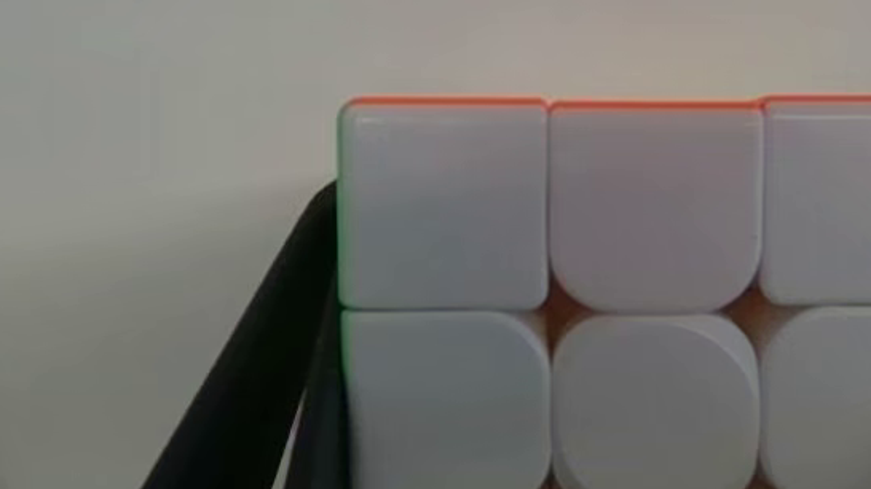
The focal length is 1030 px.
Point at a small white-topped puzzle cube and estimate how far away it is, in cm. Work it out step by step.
Location: (650, 158)
Opposite edges: (549, 207), (760, 207)
Size in pixels = 760 - 549 = 211 px
Real size ~ 2.0 cm
Distance = focal length * real size / size in pixels = 1030 * 2.0 / 211 = 9.8 cm
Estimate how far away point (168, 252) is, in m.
0.175
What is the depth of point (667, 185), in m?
0.100
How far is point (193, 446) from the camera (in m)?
0.089
